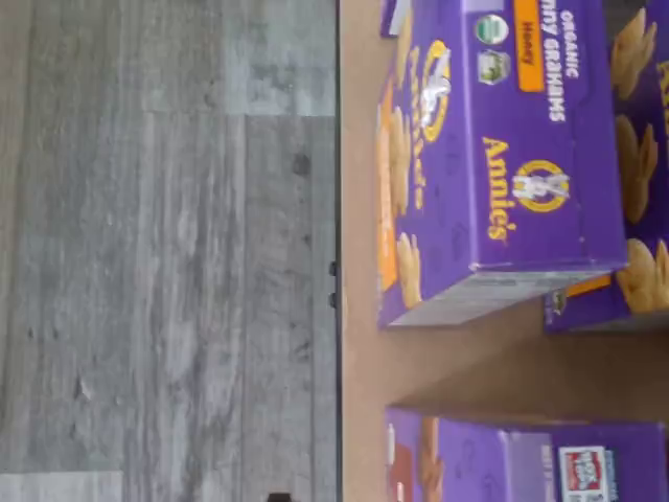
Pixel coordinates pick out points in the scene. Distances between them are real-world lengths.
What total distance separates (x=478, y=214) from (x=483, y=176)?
12mm

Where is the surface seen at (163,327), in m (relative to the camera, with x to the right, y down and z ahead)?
(-0.123, 0.045, 0.431)

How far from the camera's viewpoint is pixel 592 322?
32.4 cm

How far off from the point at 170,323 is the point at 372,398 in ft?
0.51

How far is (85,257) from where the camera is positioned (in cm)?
43.6

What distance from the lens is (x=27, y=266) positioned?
1.415 ft

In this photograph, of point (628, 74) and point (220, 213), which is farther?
point (220, 213)

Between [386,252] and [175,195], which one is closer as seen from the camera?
[386,252]

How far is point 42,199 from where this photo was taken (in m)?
0.44

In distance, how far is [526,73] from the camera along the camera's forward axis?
7.54 inches

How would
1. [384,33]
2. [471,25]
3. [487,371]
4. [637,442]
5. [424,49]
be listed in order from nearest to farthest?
[637,442], [471,25], [424,49], [487,371], [384,33]

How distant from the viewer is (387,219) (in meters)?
0.32

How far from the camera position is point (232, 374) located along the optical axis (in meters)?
0.43

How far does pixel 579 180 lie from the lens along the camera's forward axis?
186 mm

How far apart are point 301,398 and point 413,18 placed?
0.27 metres

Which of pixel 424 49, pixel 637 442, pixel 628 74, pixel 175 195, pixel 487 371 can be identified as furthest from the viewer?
pixel 175 195

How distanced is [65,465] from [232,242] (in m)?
0.18

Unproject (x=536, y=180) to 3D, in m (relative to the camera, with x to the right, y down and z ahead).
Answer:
(0.056, -0.024, 0.185)

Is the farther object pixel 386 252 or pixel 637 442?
pixel 386 252

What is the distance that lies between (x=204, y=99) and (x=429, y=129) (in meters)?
0.28

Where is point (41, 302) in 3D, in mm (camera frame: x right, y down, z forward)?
(-203, 27, 427)

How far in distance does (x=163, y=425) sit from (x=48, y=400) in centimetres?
7.6

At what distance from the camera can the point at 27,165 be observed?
1.459 ft
